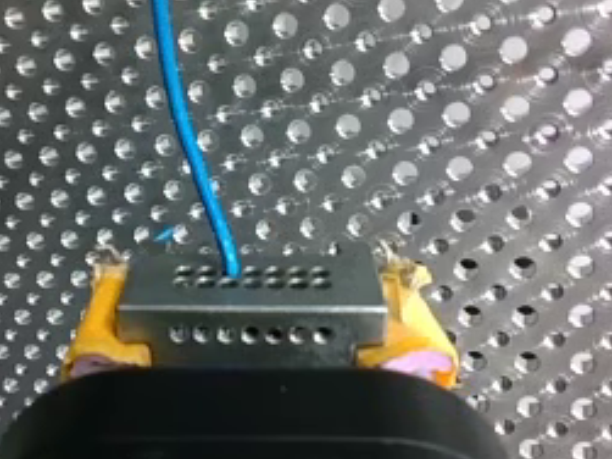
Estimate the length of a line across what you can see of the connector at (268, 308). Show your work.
True size: about 4.4 cm
Edge pixels: (115, 318), (383, 301)
Size in pixels = sqrt((383 - 115)^2 + (318 - 301)^2) = 269 px
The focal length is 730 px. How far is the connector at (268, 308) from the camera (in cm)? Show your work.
Depth = focal length * true size / size in pixels = 730 * 4.4 / 269 = 11.9 cm
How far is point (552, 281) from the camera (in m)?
0.276
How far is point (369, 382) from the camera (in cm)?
8.7
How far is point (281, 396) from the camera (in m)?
0.085
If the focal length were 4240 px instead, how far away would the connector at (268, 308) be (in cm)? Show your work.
Depth = focal length * true size / size in pixels = 4240 * 4.4 / 269 = 69.4 cm
